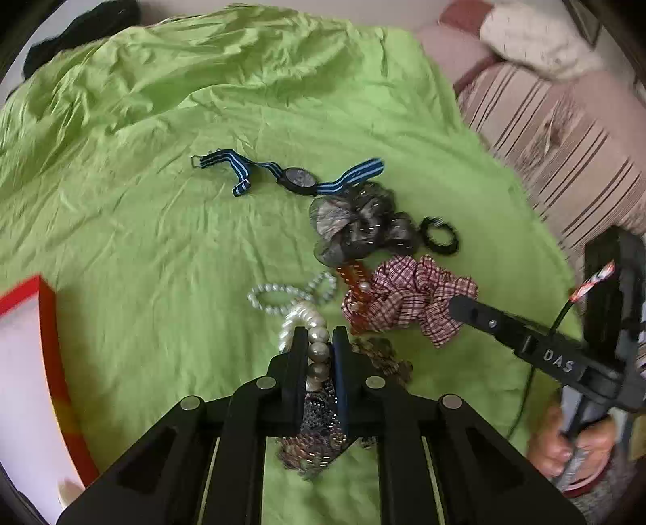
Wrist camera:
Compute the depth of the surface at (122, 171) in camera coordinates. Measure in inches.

about 8.2 inches

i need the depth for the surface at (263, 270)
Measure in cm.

about 19.8 centimeters

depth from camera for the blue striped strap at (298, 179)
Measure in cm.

about 26.1 centimeters

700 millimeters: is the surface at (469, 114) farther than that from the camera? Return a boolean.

false

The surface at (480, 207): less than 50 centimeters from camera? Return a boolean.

true

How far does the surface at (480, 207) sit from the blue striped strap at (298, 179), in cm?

about 29.3 centimeters

